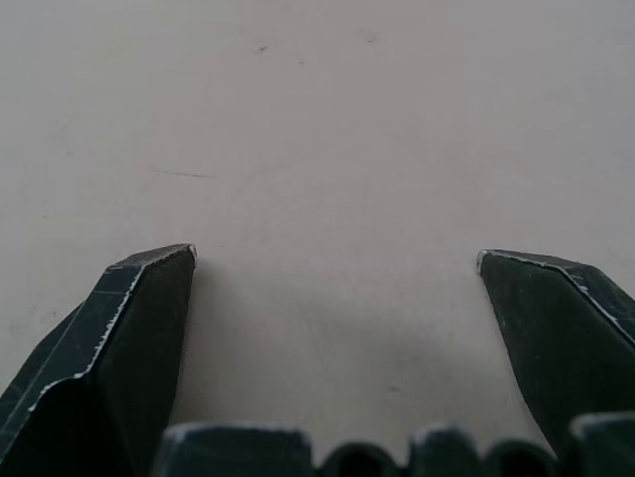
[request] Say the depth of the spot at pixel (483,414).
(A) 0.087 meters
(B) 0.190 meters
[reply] A
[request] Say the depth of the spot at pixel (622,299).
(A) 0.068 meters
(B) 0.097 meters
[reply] A
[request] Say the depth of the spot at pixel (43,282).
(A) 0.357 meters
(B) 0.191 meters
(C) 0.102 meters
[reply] C
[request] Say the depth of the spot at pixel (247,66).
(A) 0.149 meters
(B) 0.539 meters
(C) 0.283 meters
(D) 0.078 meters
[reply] A
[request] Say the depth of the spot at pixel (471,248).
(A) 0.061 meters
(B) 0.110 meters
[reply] B
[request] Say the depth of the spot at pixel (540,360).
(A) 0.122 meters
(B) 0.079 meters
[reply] B
